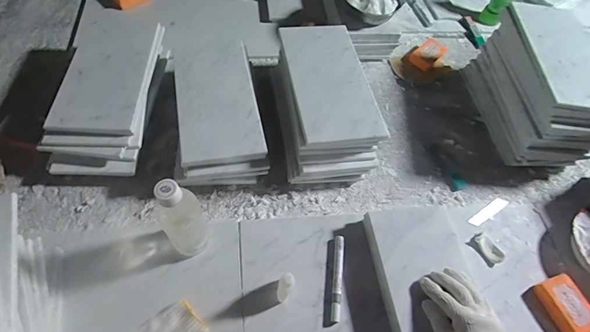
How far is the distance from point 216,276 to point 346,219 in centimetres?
26.2

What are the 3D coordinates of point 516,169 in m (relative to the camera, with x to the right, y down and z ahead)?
(0.489, 0.009, 0.766)

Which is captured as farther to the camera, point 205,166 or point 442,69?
point 442,69

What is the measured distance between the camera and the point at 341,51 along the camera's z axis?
2.325 ft

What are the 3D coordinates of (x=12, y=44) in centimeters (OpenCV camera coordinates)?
(-70.4, -30.3, 79.7)

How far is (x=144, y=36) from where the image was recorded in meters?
0.709

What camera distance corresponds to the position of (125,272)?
548 millimetres

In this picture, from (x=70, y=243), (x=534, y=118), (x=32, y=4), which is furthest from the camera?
(x=32, y=4)

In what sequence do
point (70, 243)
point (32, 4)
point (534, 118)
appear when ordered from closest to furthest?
point (70, 243)
point (534, 118)
point (32, 4)

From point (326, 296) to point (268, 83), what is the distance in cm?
49.6

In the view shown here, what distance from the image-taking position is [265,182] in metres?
0.664

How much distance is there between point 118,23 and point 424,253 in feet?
2.627

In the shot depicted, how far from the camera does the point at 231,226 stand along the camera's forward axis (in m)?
0.609

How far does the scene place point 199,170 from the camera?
59.7 centimetres

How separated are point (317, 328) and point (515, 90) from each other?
0.647 m

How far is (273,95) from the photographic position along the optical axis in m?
0.767

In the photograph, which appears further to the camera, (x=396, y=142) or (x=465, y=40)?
(x=465, y=40)

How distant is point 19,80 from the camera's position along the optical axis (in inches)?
28.66

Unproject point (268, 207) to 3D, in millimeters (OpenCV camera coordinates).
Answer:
(-52, 81, 649)

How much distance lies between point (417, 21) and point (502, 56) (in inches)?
11.70

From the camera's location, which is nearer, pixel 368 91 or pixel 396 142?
pixel 368 91

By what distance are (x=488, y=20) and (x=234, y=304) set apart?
1.064 metres

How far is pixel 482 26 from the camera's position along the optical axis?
1.031 meters
